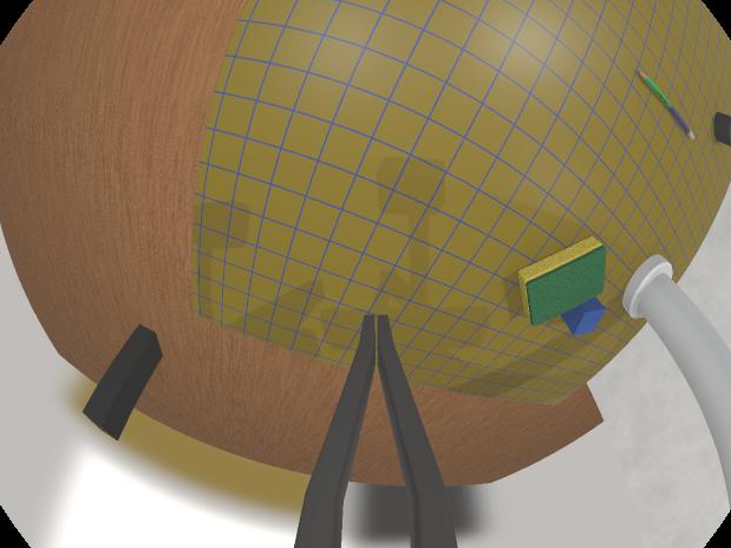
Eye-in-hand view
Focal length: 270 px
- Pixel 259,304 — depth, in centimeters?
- 24.8 cm
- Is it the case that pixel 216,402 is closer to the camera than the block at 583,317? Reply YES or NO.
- NO
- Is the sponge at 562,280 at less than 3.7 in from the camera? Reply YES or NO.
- NO
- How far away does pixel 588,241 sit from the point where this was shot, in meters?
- 0.186 m
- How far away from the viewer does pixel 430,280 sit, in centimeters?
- 22.5 cm
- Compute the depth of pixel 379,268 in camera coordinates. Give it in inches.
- 8.7 in
